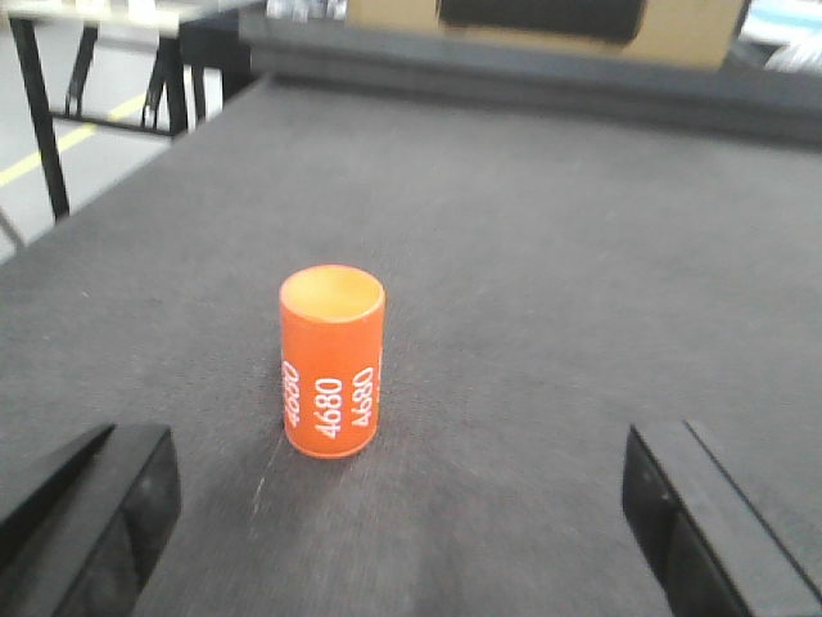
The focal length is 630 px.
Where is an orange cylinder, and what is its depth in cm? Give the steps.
Pixel: (332, 305)
Opposite edges: (332, 265), (332, 458)
Apparent size = 458 − 265 = 193 px
Actual size ≈ 8.7 cm
Depth = focal length × actual size / apparent size = 630 × 8.7 / 193 = 28.4 cm
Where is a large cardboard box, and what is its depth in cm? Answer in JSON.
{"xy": [683, 32], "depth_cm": 74.3}
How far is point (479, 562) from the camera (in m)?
0.252
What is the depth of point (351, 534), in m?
0.258
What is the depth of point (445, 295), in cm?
41.7
